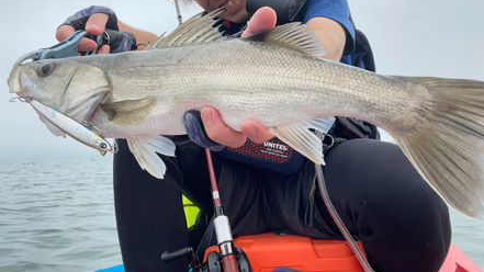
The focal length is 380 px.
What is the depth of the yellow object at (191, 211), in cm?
73.1
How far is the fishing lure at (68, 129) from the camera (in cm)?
49.4
